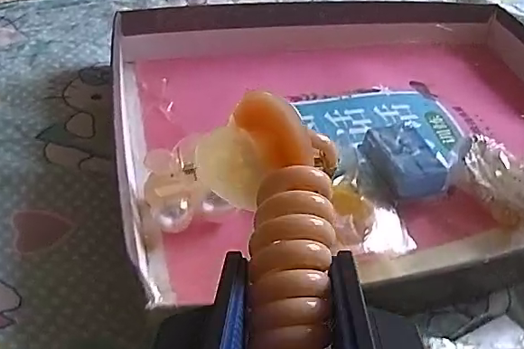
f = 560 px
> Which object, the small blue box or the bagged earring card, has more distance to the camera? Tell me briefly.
The bagged earring card, it's more distant.
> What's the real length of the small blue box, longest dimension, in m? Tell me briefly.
Estimated 0.045 metres.
